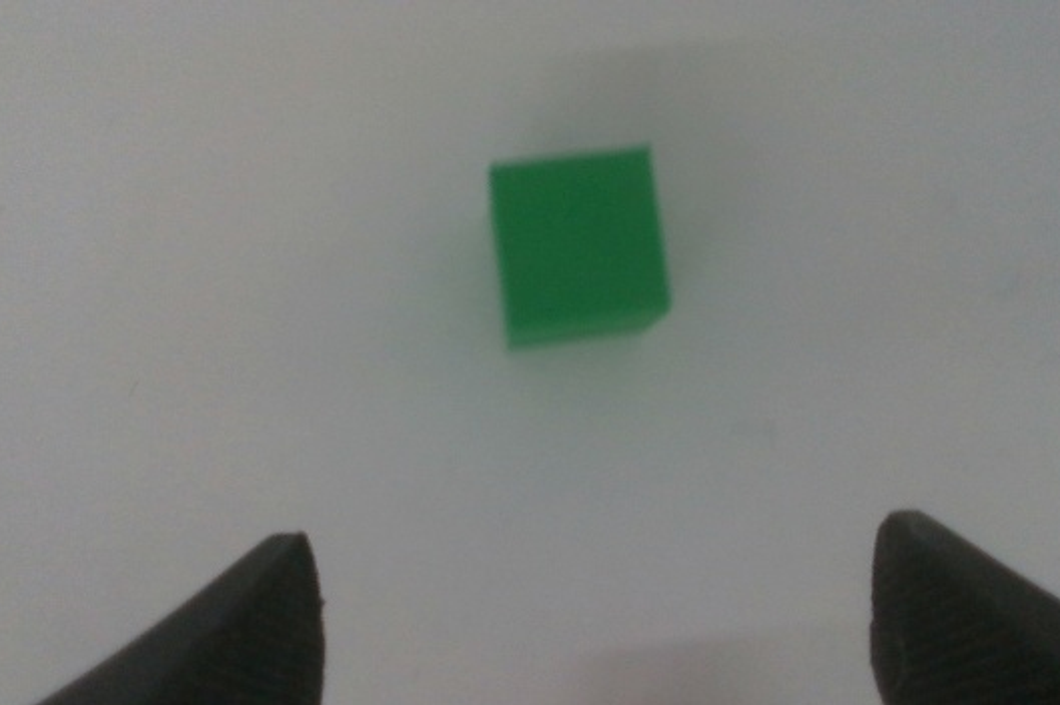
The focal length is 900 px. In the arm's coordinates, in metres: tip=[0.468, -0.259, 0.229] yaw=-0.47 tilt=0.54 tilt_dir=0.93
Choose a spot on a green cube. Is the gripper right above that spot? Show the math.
Green cube: at (574, 203)
Where the gripper would land: (545, 533)
Gap right in the picture ≈ 0.008 m
Gap up in the picture ≈ 0.095 m
Picture right, in the arm's axes = (cos(yaw), sin(yaw)) = (cos(-0.47), sin(-0.47)) = (0.892, -0.453)
Picture up, in the arm's axes = (-sin(yaw), cos(yaw)) = (0.453, 0.892)
Move = gap right × picture right + gap up × picture up = 0.008 × (0.892, -0.453) + 0.095 × (0.453, 0.892) = (0.050, 0.081) m
Goal = tip + move = (0.468, -0.259) + (0.050, 0.081) = (0.518, -0.178) m
Distance to move = √(0.050² + 0.081²) = 0.095 m
Lined up (within 0.02 m)? 0.095 ≥ 0.02, so no
